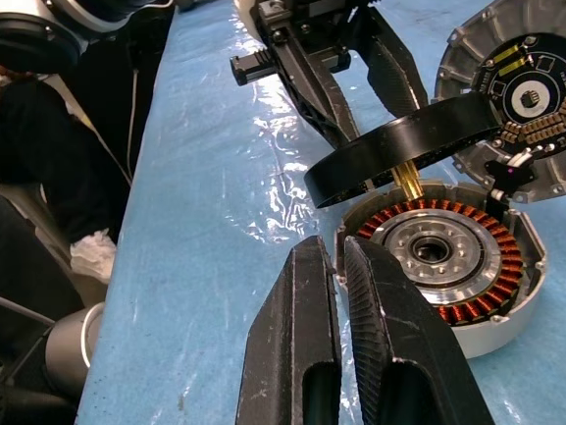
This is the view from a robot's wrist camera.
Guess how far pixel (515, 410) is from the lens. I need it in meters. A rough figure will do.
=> 0.15 m.
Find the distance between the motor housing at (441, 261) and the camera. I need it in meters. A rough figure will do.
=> 0.17 m.
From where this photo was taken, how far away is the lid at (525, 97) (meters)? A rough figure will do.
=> 0.16 m.
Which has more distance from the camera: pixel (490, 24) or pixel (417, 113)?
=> Pixel (490, 24).
